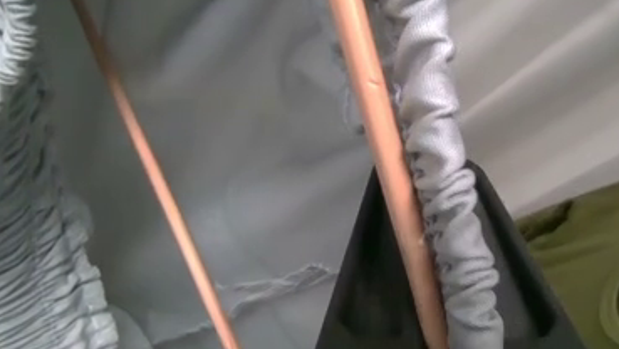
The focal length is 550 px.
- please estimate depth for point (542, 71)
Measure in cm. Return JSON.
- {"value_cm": 112.3}
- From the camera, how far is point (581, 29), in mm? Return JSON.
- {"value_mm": 1045}
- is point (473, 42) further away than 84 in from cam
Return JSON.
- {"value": false}
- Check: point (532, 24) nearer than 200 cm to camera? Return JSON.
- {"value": true}
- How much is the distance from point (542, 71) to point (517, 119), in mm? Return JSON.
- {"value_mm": 125}
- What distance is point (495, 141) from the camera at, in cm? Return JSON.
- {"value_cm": 125.5}
